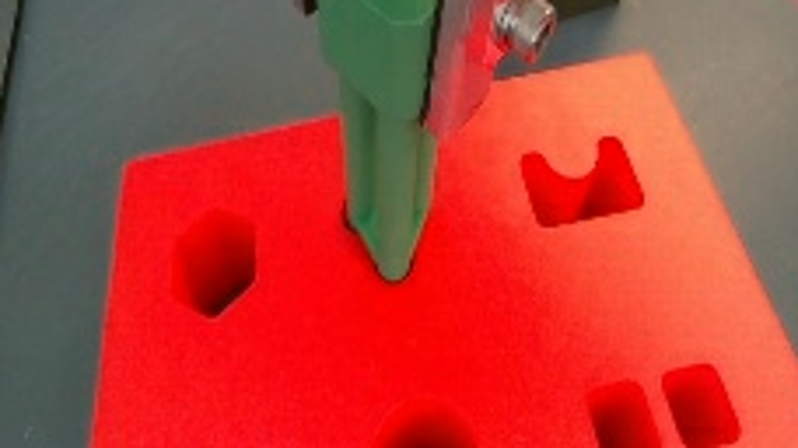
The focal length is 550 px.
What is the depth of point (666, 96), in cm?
22.6
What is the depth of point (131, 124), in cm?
31.5
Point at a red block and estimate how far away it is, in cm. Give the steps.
Location: (617, 397)
Opposite edges: (106, 325), (778, 325)
Size in pixels = 778 - 106 = 672 px
Physical size ~ 23.3 cm
Distance = focal length * physical size / size in pixels = 550 * 23.3 / 672 = 19.1 cm
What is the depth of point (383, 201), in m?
0.163
